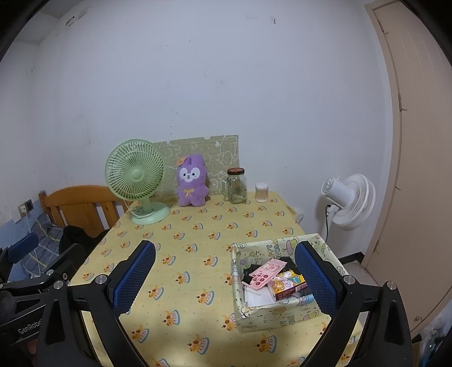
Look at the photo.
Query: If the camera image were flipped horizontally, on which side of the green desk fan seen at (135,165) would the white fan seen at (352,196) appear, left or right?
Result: left
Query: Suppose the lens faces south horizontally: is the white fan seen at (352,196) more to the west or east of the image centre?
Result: west
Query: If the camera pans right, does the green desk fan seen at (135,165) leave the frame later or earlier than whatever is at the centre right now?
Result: earlier
